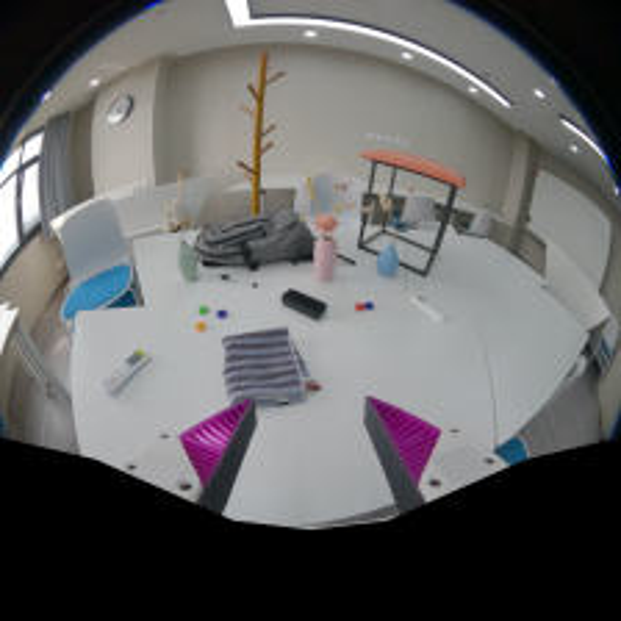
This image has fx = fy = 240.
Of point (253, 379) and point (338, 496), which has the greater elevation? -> Point (253, 379).
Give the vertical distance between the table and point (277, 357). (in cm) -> 2.1 cm.
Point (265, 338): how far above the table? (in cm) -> 3.2 cm.
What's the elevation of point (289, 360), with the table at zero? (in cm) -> 1.8 cm.
